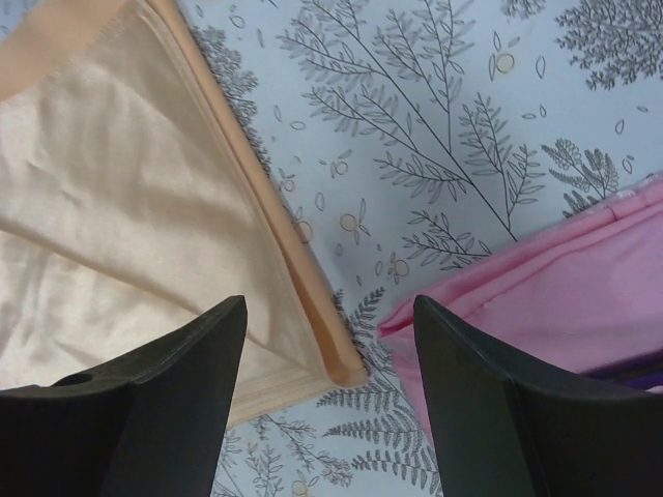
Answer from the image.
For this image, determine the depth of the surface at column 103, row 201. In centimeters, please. 24
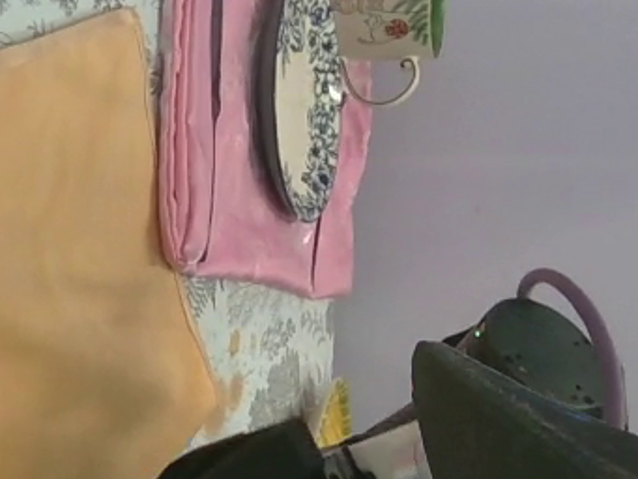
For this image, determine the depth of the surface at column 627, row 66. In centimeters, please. 85
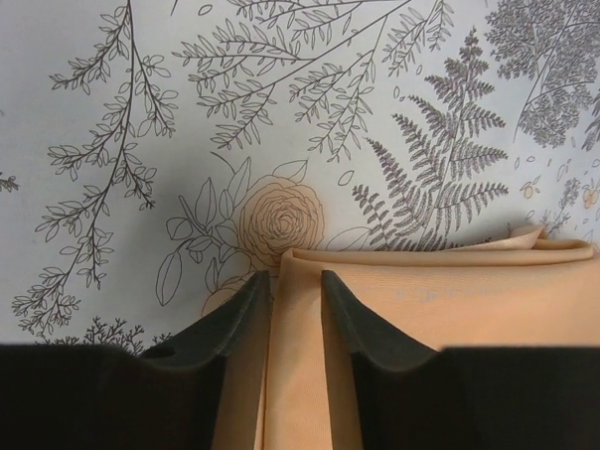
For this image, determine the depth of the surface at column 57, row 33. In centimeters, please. 12
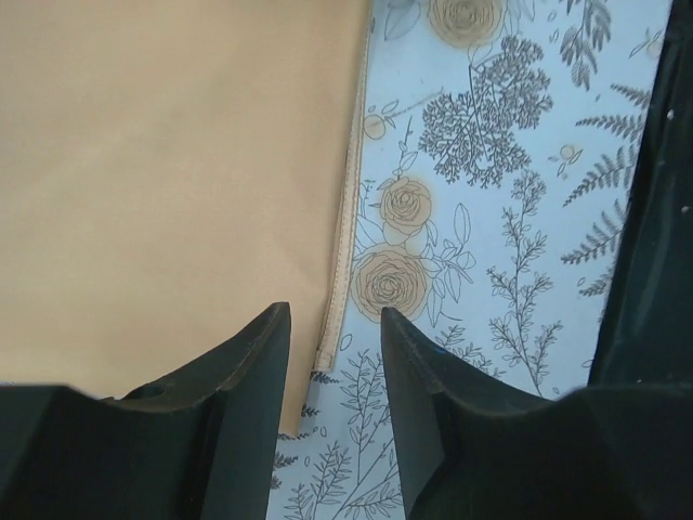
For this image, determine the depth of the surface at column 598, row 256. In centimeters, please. 22
